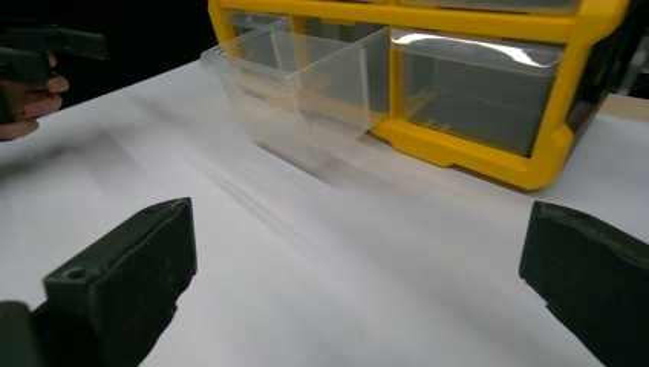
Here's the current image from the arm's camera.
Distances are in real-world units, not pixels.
How far is it from the spot at 349,352 over to the spot at 51,78?
roughly 40.1 cm

How far is it from the spot at 158,138 over to the spot at 334,168?
roughly 23.0 cm

How far is it from the spot at 69,254 over to the spot at 242,285?
roughly 15.7 cm

Would you say the spot at 349,352 sits under 13 cm away from the camera? (Y/N)
N

Need depth of the spot at 242,285 from the camera.
About 21.8 cm from the camera.

